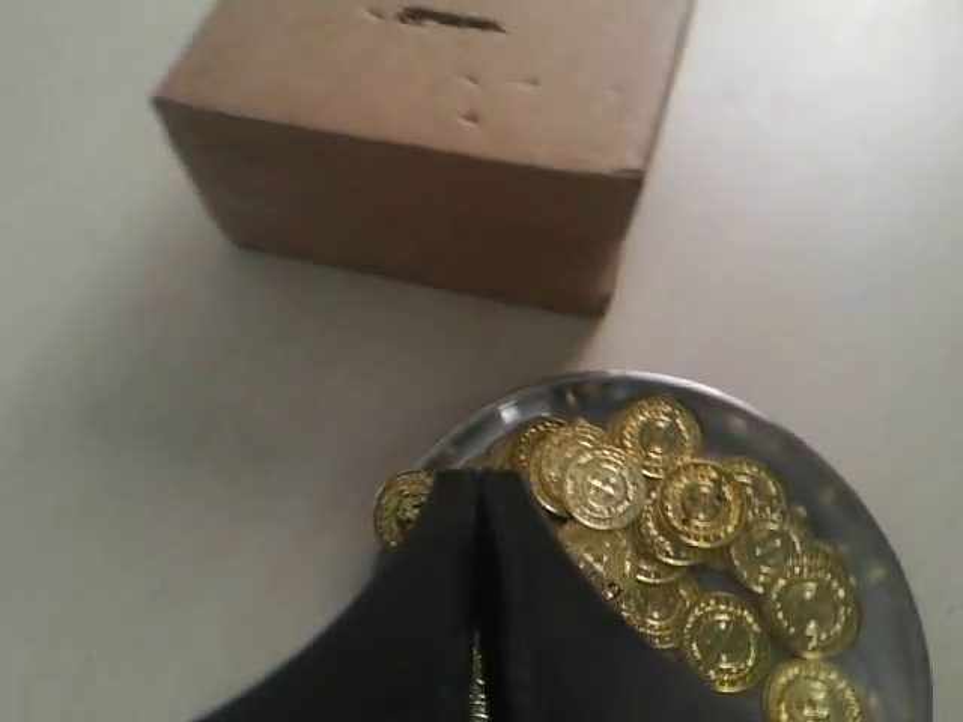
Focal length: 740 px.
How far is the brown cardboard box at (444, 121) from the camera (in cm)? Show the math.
Physical size ≈ 19.0 cm
Opposite edges: (172, 72), (647, 159)
Apparent size = √((647 - 172)² + (159 - 72)²) = 483 px
Distance from the camera = focal length × physical size / apparent size = 740 × 19.0 / 483 = 29.1 cm
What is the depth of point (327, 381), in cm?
34.4
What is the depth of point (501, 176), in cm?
26.8
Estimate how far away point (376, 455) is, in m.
0.325
